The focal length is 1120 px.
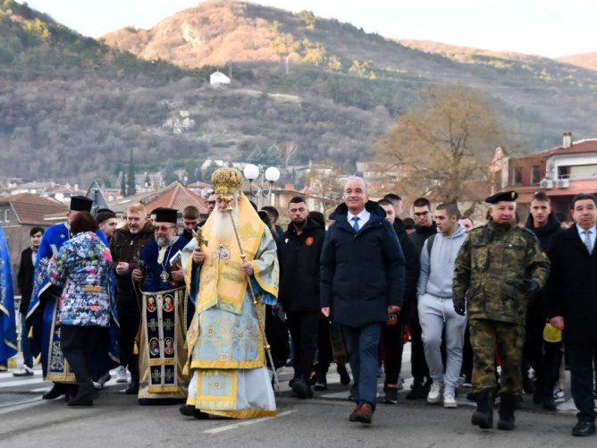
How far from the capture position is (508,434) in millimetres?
9162

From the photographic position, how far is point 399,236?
11.7 metres

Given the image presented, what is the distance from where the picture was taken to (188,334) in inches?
404

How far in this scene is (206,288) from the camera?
10215mm

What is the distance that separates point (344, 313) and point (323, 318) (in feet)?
9.86

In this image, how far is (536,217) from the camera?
38.0 ft

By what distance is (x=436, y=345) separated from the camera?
36.2 feet

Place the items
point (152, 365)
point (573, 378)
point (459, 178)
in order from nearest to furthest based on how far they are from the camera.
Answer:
1. point (573, 378)
2. point (152, 365)
3. point (459, 178)

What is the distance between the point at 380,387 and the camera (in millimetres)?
12871

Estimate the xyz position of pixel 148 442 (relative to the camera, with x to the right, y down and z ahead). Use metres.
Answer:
(-1.15, 1.68, 8.58)

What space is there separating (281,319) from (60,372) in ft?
8.23

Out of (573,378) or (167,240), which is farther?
(167,240)

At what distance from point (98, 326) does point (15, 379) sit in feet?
13.6

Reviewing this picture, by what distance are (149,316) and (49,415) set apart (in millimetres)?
1580

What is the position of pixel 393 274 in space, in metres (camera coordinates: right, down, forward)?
(0.85, 0.45, 9.98)

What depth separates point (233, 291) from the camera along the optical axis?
10.2m

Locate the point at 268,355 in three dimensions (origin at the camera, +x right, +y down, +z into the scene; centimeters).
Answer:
(-28, 123, 1044)

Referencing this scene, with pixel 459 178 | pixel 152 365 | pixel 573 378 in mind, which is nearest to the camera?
pixel 573 378

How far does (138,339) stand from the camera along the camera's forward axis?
11.7 metres

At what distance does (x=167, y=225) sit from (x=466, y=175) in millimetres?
69598

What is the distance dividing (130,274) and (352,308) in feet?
10.5

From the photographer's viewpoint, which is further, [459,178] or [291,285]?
[459,178]
